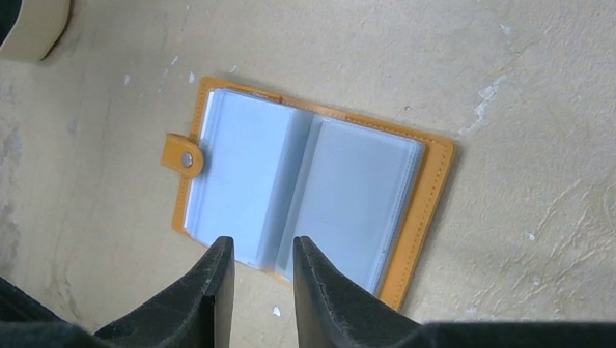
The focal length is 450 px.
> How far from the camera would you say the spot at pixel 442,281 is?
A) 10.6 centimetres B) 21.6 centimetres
B) 21.6 centimetres
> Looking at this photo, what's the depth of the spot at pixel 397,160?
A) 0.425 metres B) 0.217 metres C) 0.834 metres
B) 0.217 metres
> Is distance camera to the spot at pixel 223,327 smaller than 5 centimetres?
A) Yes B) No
B) No
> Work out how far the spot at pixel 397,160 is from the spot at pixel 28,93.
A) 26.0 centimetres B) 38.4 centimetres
B) 38.4 centimetres
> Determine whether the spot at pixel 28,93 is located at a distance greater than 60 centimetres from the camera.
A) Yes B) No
B) No
